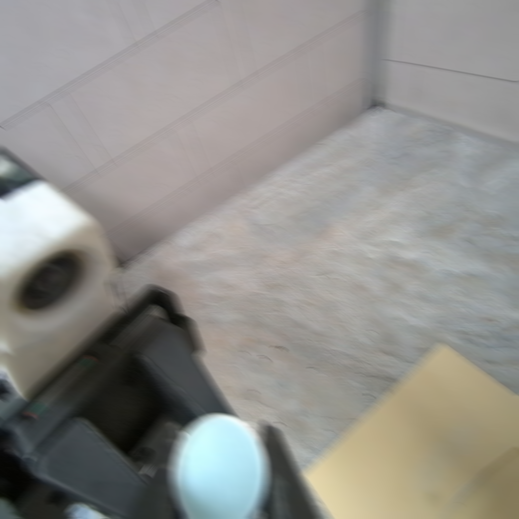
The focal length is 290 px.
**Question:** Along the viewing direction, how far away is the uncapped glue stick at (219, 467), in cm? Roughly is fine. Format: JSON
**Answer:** {"value_cm": 7}

